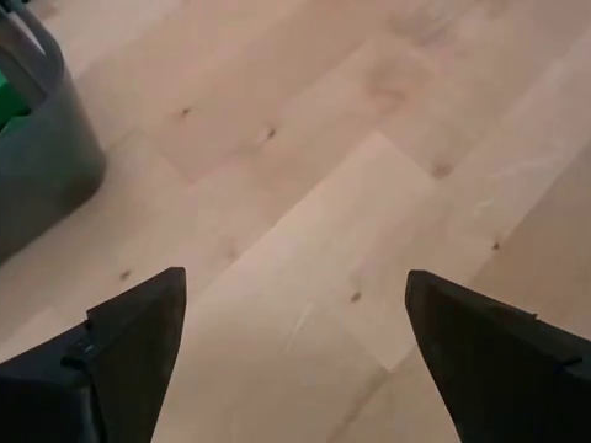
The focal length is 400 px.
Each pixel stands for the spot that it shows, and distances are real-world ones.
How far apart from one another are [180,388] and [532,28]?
313mm

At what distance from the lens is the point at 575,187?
24.6cm

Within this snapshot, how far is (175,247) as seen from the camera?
202 mm

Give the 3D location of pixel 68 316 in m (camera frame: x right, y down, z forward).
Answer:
(-0.111, 0.047, 0.184)

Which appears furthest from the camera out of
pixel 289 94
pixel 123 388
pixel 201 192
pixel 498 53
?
pixel 498 53

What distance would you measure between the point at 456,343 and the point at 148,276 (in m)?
0.154

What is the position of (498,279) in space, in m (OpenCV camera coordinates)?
(0.107, 0.031, 0.221)

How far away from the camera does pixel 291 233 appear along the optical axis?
0.699ft

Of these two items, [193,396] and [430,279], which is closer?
[430,279]

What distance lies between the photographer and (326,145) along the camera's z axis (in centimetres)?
23.2

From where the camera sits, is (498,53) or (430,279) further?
(498,53)

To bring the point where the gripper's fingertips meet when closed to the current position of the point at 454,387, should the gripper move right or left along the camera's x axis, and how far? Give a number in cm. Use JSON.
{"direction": "right", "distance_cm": 3.3}

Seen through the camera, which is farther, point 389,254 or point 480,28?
point 480,28

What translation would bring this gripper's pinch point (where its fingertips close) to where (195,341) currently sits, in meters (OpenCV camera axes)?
(-0.049, 0.038, 0.080)

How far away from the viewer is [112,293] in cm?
19.1

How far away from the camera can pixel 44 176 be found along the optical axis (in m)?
0.160

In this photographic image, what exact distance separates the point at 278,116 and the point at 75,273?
0.460ft

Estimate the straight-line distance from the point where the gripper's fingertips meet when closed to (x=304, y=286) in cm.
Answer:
9.7

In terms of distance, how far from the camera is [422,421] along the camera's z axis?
0.635 ft

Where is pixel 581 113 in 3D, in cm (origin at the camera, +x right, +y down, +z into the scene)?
(17.8, -6.7, 26.4)

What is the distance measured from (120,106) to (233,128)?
0.067 m

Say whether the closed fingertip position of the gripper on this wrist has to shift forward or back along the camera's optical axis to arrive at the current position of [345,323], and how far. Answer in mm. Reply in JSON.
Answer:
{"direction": "forward", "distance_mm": 93}

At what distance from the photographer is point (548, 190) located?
9.57 inches

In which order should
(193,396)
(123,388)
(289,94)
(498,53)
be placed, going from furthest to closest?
(498,53) → (289,94) → (193,396) → (123,388)

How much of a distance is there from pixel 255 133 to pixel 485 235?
0.140 metres

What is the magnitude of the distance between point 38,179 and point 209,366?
113mm

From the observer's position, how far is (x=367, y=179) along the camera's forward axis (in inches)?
9.02
